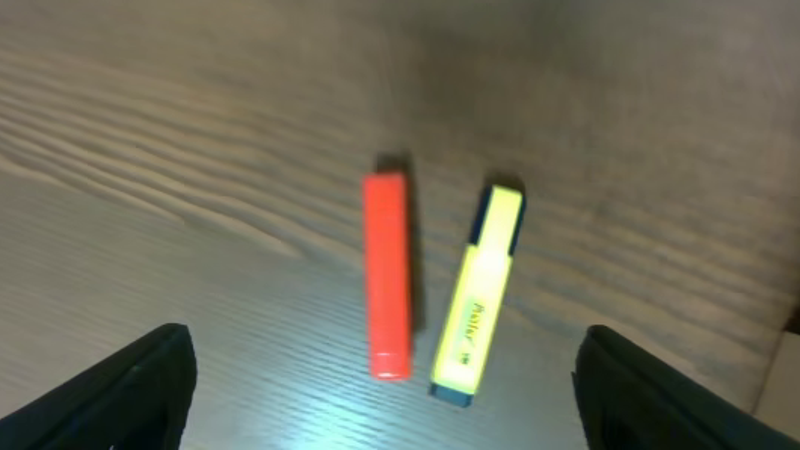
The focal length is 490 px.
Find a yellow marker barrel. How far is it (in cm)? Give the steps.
Pixel: (486, 266)
Endpoints: (449, 401), (507, 187)
Apparent size = sqrt((507 - 449)**2 + (401 - 187)**2) = 222 px
Physical size ~ 11.7 cm
Distance from the camera = focal length * physical size / apparent size = 490 * 11.7 / 222 = 25.8 cm
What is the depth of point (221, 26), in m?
0.306
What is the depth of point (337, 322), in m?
0.279
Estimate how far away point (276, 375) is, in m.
0.280
